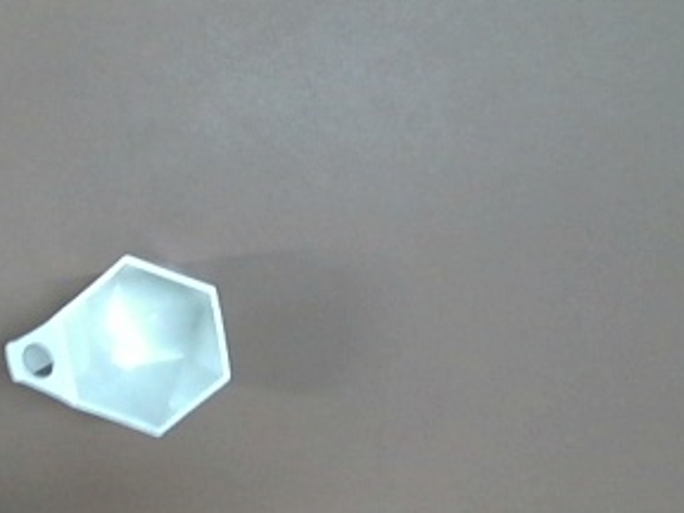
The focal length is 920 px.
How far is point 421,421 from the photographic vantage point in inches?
21.49

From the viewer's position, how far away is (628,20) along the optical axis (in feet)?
1.774

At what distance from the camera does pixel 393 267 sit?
53.6 centimetres

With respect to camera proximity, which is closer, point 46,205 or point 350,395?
point 46,205

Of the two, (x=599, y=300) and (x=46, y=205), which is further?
(x=599, y=300)

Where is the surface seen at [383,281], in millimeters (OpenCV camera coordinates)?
(22, 15, 536)

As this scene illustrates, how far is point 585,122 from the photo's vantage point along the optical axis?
21.36 inches

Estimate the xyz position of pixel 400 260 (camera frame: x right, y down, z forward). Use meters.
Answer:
(0.032, 0.003, 0.536)

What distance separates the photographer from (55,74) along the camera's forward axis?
1.642 ft

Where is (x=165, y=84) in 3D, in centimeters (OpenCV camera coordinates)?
(-9.7, -9.3, 50.9)

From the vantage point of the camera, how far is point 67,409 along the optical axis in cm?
51.6

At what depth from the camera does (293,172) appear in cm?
52.3

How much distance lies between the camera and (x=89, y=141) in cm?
50.6

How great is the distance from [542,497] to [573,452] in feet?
0.107

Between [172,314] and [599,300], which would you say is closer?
[172,314]

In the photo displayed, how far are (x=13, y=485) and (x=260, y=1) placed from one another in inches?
12.16

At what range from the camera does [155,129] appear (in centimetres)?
51.1

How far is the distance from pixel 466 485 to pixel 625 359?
11.7 centimetres

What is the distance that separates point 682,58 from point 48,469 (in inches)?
16.69

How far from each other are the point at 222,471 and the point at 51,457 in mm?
102

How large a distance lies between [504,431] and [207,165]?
0.233 m
